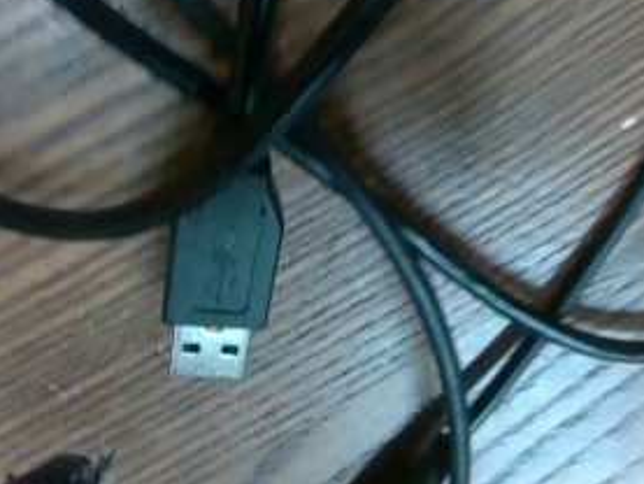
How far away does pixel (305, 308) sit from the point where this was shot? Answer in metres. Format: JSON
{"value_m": 0.144}
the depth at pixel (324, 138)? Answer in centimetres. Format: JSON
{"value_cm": 12.9}
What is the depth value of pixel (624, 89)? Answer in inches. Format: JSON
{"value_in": 5.1}
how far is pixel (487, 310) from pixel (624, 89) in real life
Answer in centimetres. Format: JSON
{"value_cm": 4.9}
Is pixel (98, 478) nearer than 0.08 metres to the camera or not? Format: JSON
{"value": false}
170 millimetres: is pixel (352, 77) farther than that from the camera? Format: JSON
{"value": false}
